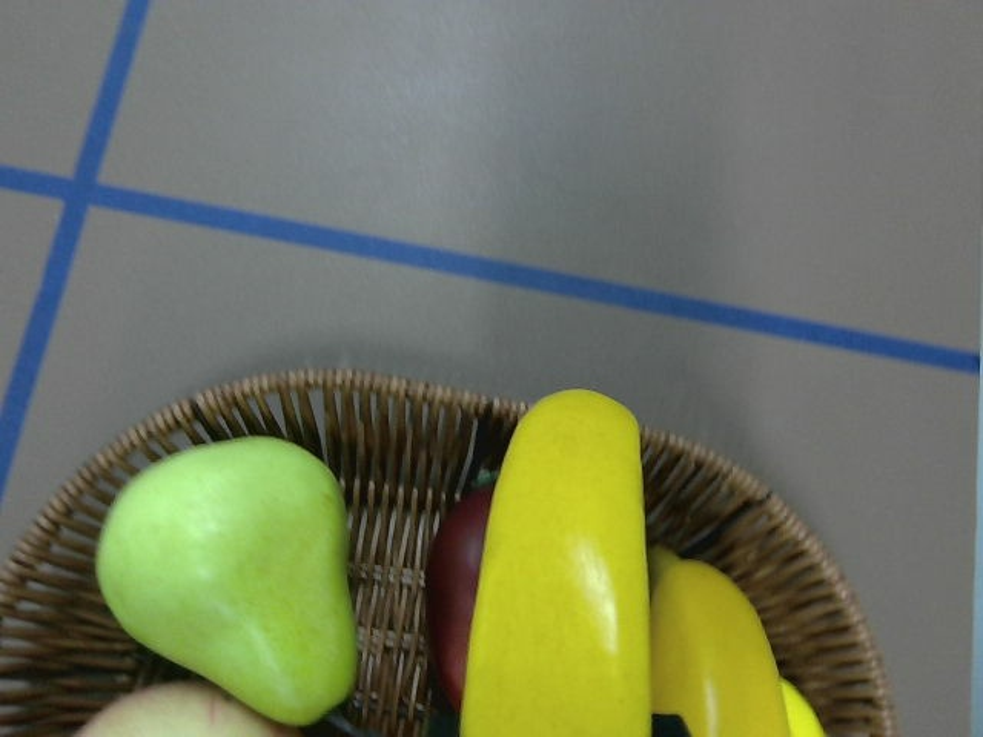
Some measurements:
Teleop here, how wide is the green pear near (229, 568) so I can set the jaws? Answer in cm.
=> 7.3 cm
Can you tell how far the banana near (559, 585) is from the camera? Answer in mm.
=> 151 mm
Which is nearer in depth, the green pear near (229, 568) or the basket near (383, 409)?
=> the green pear
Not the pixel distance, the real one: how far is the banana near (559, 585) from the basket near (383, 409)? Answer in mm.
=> 121 mm
